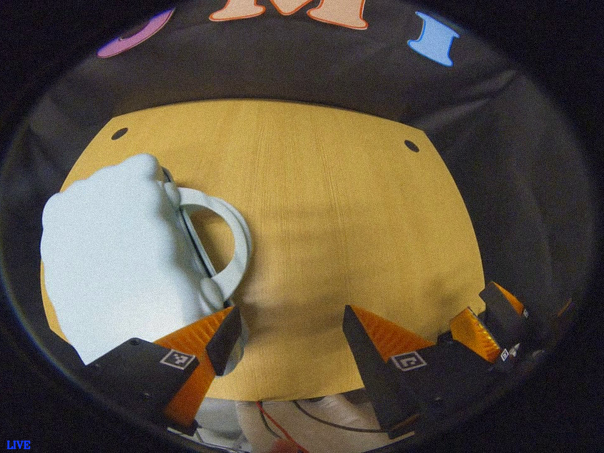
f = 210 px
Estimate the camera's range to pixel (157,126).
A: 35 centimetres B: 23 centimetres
A
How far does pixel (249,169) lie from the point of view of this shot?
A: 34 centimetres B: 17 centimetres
A
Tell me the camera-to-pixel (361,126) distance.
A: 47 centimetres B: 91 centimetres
A
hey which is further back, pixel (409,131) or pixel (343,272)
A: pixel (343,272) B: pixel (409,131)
B
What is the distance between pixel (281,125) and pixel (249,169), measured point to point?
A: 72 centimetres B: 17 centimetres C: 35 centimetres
B
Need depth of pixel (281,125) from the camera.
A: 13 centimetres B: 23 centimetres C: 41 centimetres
C
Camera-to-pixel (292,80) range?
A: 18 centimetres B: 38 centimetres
B
